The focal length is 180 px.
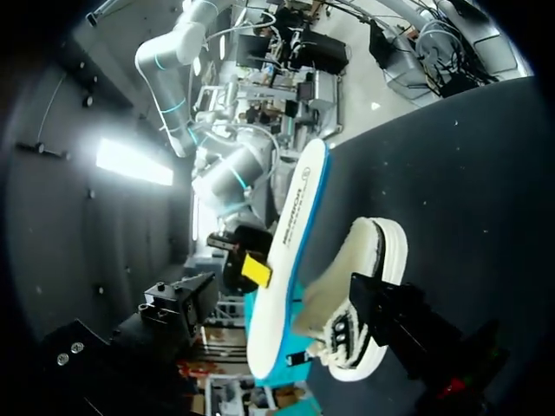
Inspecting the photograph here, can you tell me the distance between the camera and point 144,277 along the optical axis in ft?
10.530

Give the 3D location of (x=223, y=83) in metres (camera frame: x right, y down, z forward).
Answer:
(-1.766, -3.851, 4.233)

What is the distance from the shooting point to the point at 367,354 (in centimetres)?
17.1

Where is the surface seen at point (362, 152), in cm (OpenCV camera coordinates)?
(13.8, -10.6, 28.3)

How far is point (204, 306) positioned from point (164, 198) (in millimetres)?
4973

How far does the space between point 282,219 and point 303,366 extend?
18.02 inches

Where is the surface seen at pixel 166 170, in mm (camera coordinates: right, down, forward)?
(-2187, -813, 2897)

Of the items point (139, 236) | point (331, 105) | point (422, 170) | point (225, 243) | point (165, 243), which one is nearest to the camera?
point (422, 170)

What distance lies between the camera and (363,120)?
1.290 m

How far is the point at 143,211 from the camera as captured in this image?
309.7 centimetres

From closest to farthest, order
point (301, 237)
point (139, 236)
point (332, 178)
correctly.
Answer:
point (301, 237)
point (332, 178)
point (139, 236)

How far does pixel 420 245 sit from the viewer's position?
164mm

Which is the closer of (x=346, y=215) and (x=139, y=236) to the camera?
(x=346, y=215)

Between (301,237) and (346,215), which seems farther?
(346,215)

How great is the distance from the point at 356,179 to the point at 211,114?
1389mm

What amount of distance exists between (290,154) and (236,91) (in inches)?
38.24

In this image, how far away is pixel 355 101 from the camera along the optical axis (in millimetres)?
1384

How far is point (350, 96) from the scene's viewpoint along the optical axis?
1444 mm

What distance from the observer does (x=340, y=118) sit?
5.462 ft

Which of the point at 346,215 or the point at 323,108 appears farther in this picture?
the point at 323,108

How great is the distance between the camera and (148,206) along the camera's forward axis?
3300 millimetres

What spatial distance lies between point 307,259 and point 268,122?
358.6 centimetres

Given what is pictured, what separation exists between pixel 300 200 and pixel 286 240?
36mm
